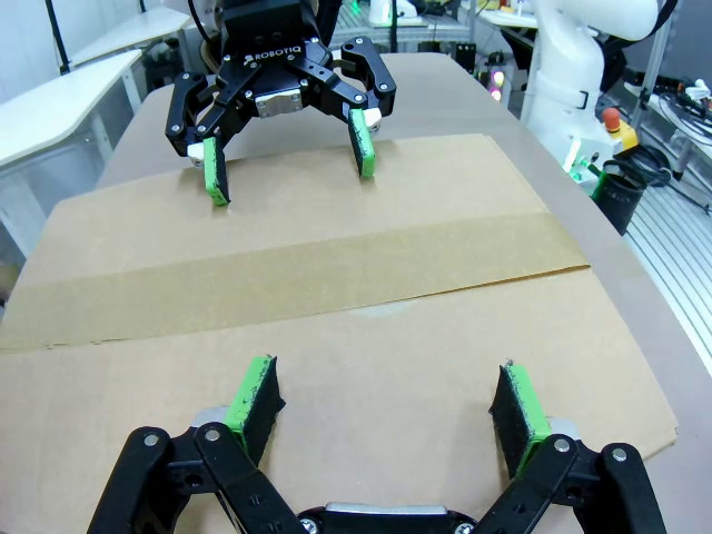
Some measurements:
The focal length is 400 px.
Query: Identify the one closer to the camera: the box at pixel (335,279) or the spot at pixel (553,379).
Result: spot at pixel (553,379)
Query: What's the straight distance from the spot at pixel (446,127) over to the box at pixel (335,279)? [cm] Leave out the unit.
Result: 39.0
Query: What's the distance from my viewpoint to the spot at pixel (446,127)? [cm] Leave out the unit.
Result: 50.2
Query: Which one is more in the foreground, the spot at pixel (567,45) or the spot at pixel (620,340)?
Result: spot at pixel (620,340)
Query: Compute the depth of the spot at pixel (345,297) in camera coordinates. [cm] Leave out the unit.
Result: 18.2
